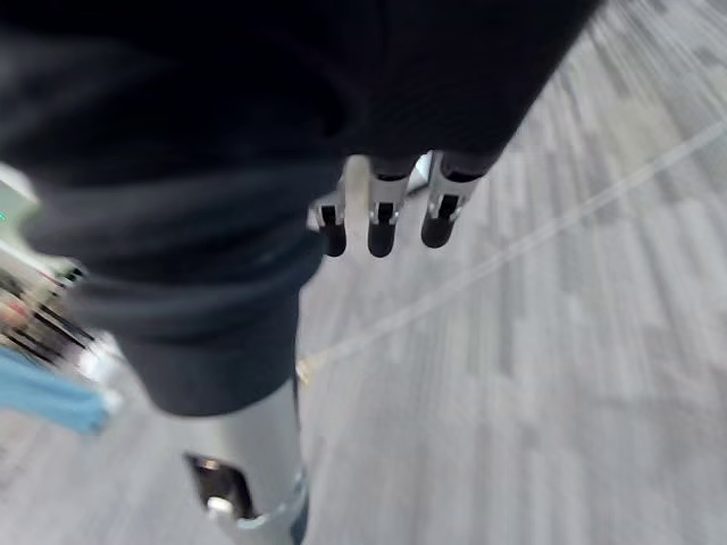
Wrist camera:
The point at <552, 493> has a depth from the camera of 54.7 centimeters.
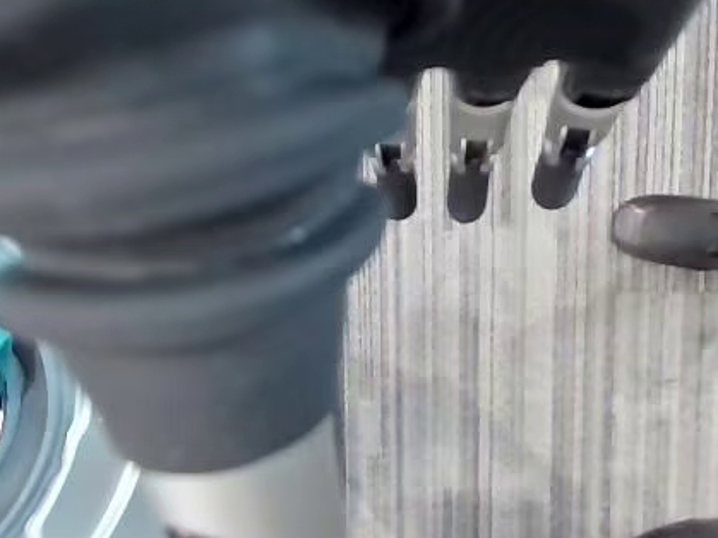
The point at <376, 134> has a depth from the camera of 6.3 centimeters.
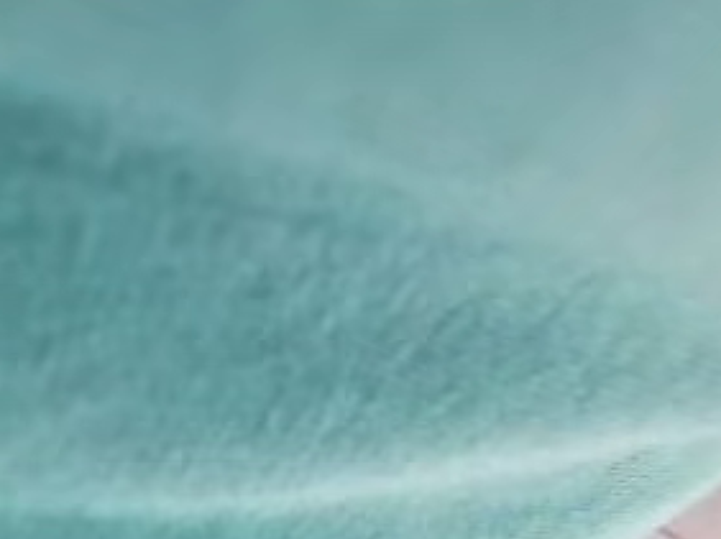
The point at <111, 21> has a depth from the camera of 4.4 centimeters.
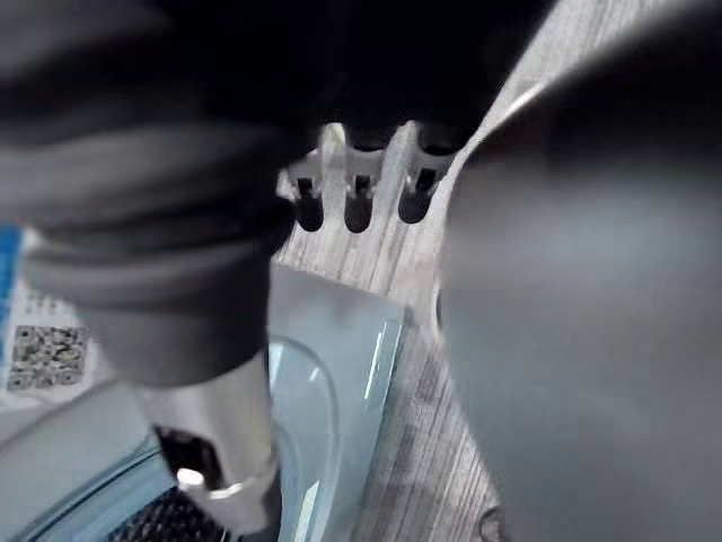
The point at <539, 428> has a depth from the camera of 7.9 centimeters.
